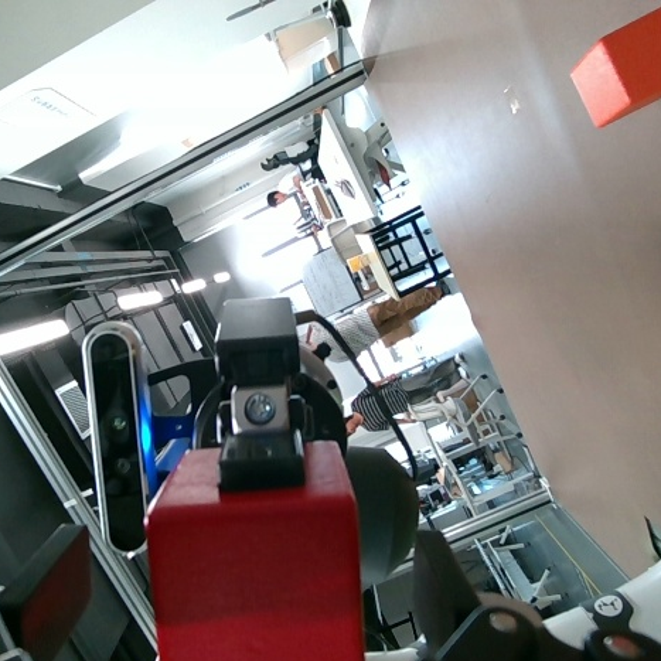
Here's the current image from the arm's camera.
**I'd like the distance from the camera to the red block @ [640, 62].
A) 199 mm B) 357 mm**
B

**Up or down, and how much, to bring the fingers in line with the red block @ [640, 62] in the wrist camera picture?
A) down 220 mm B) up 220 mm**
B

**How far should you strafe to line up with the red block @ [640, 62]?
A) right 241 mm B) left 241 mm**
A

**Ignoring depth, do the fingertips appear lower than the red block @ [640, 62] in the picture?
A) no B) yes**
B

